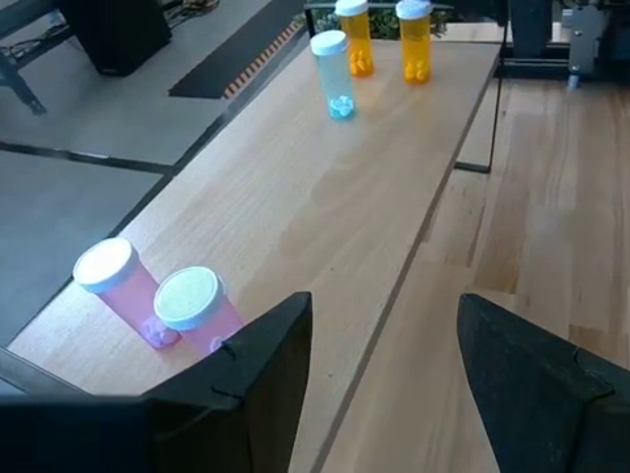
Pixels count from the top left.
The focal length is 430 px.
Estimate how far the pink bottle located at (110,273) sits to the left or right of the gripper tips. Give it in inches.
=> 4.5 inches to the left.
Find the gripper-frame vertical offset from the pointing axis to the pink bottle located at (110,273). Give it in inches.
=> 0.8 inches down.
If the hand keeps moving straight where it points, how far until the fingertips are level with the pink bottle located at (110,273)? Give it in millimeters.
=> About 69 millimeters.
